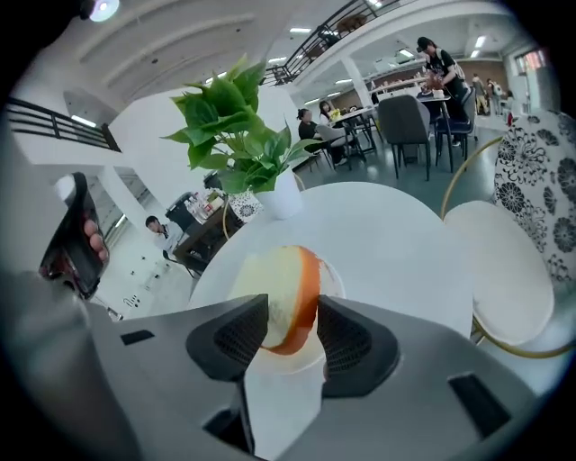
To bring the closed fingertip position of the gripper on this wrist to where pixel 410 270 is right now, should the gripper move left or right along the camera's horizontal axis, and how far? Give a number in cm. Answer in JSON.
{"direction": "right", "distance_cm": 15.0}

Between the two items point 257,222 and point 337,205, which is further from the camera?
point 257,222

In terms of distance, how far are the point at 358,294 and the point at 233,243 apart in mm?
348

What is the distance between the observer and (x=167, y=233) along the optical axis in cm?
145.7

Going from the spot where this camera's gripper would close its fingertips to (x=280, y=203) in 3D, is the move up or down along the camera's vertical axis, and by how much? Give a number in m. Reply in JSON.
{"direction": "up", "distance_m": 0.107}

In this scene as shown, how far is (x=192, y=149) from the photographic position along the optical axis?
20.8 cm

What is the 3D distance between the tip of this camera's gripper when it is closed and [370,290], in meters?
0.108

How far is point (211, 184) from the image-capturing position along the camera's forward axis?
2.006 m

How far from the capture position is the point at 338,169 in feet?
7.114

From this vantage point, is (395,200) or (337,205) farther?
(337,205)

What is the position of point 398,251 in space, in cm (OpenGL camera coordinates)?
(14.1, -3.0, -14.5)

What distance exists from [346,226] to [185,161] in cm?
314.1

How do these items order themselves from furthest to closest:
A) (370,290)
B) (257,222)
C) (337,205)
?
(257,222), (337,205), (370,290)

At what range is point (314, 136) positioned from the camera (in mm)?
2117

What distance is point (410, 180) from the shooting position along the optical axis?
1.135 meters

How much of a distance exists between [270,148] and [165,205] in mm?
3138

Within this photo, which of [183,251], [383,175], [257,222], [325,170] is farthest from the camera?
[325,170]

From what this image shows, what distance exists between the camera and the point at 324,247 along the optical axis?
0.698ft

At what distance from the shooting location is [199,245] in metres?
1.414

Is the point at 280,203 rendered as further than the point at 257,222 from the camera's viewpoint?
No

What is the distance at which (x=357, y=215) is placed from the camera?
0.220m

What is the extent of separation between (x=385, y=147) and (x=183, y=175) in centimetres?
392.5

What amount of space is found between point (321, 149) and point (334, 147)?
29.3cm

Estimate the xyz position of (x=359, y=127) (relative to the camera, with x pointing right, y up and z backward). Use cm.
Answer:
(143.3, 203.1, -217.2)

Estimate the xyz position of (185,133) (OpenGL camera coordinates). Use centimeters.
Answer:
(-18.1, 16.7, -17.6)

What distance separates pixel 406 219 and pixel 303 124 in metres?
2.725

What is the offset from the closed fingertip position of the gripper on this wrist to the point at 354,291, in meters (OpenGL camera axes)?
(0.086, -0.023, -0.039)
